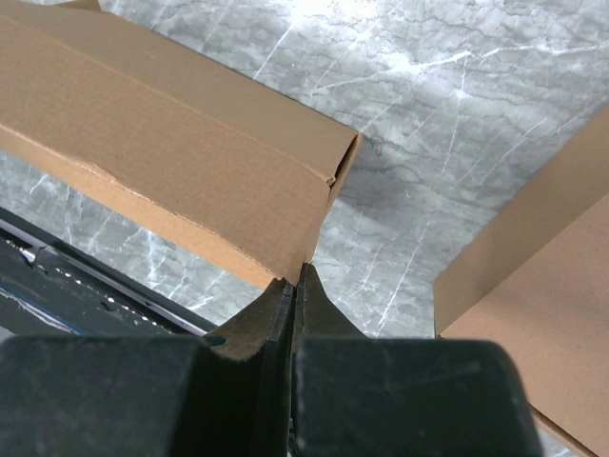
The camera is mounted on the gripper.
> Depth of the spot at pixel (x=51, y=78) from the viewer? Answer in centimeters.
I'd say 12.6 centimeters.
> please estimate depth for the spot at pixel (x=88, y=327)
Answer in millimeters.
I'd estimate 377 millimeters.
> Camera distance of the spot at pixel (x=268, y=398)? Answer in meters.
I'd say 0.059 meters.
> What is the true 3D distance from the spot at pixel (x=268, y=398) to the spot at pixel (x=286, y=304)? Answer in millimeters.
Straight line: 42 millimeters.
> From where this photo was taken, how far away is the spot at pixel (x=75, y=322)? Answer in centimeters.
37.8 centimeters.
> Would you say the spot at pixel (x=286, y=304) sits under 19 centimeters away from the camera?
Yes.
